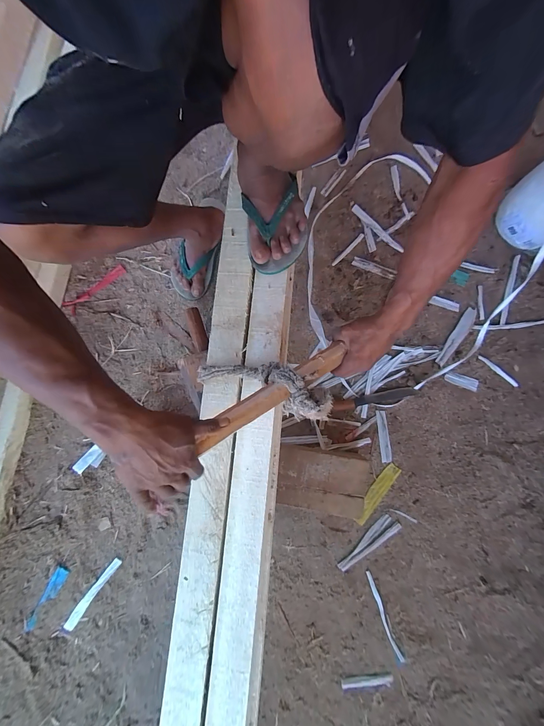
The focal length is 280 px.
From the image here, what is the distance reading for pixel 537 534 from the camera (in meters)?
0.648

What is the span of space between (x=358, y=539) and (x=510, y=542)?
34.7 centimetres

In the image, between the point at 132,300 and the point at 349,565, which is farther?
the point at 132,300

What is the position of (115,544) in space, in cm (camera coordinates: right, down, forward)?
(-37.5, 43.3, 66.8)

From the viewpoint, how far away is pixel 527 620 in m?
0.616

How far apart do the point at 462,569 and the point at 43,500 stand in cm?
100.1

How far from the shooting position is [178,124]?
366 mm

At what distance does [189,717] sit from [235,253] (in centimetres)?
75.2

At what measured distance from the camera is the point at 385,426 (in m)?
0.705

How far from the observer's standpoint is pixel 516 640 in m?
0.610

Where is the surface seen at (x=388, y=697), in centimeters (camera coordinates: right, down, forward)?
(25.5, 73.1, 61.1)

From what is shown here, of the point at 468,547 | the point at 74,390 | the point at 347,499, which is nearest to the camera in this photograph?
the point at 74,390

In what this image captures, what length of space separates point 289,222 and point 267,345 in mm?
224

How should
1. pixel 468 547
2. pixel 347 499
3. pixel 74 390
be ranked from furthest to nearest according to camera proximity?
pixel 468 547, pixel 347 499, pixel 74 390

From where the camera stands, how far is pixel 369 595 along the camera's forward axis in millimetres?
646

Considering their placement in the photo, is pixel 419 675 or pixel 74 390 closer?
pixel 74 390

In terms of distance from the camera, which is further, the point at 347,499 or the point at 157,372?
the point at 157,372

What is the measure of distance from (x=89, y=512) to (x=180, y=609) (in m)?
0.370

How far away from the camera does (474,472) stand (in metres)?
0.682

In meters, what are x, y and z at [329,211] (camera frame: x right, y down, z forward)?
(0.162, -0.426, 0.784)

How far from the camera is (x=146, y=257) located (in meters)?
0.798

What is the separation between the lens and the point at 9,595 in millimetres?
640

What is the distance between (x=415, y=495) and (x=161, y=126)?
0.856 meters
